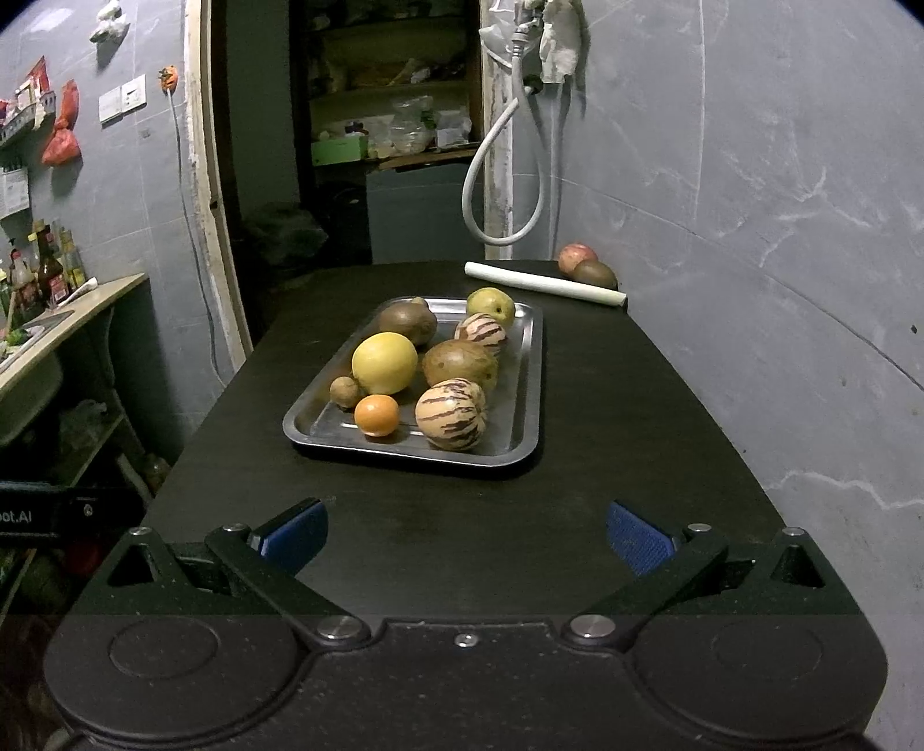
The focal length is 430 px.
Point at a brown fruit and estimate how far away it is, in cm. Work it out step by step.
Position in the image: (461, 363)
Opposite edges: (422, 361), (498, 367)
Span in pixels = √((498 − 422)² + (367 − 361)²) = 76 px
Real span ≈ 6.5 cm
Distance from the camera = focal length × real span / span in pixels = 430 × 6.5 / 76 = 36.8 cm
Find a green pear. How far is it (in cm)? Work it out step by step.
Position in the image: (491, 307)
Opposite edges: (467, 296), (515, 313)
Span in pixels = √((515 − 467)² + (313 − 296)²) = 51 px
Real span ≈ 5.5 cm
Distance from the camera = focal length × real span / span in pixels = 430 × 5.5 / 51 = 46.4 cm
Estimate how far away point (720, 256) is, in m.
0.327
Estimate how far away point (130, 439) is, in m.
1.034
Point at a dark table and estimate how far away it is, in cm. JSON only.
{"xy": [578, 491], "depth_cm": 28.7}
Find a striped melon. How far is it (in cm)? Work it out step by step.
Position in the image: (451, 413)
Opposite edges: (414, 415), (486, 415)
Span in pixels = 486 − 414 = 72 px
Real span ≈ 5.1 cm
Distance from the camera = focal length × real span / span in pixels = 430 × 5.1 / 72 = 30.5 cm
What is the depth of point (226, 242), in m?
0.951
